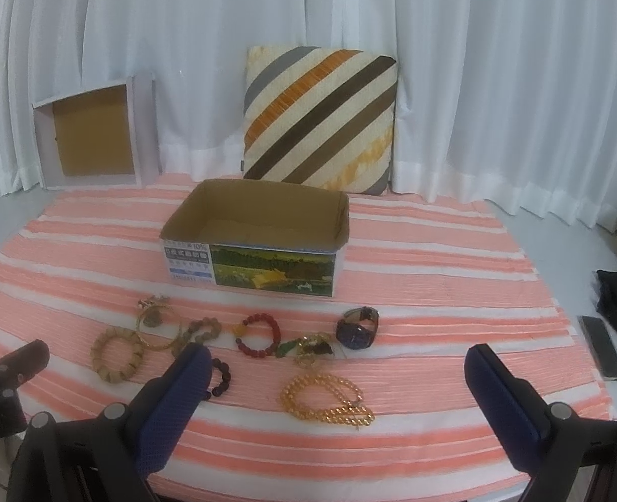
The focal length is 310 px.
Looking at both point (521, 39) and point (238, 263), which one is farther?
point (521, 39)

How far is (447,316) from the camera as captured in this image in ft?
1.429

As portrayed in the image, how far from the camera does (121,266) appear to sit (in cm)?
49.3

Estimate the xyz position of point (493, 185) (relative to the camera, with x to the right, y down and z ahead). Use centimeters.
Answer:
(53.5, -19.2, 77.4)

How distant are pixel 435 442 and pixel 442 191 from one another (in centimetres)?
68.2

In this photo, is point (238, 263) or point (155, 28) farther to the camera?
point (155, 28)

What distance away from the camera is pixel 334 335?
0.402 m

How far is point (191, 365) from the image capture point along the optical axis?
9.2 cm

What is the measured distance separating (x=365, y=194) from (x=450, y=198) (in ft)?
0.829

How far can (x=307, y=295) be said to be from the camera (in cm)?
46.4

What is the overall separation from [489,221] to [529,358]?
45.8cm

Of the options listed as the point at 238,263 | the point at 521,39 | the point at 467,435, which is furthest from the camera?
the point at 521,39

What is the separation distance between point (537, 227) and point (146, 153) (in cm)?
112.7

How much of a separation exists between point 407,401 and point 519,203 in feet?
2.547

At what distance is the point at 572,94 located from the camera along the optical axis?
0.559 meters

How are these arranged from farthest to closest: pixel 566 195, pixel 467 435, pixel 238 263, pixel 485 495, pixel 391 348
pixel 566 195 > pixel 238 263 > pixel 391 348 > pixel 467 435 > pixel 485 495

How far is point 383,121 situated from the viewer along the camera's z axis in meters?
0.705

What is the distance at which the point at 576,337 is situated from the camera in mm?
373

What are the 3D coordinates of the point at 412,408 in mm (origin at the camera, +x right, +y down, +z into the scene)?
(116, 182, 310)

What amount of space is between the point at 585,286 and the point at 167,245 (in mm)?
861

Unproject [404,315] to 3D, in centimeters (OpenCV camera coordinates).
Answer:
(14.0, 9.6, 43.6)

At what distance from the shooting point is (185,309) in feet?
1.394

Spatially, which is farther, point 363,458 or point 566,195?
point 566,195
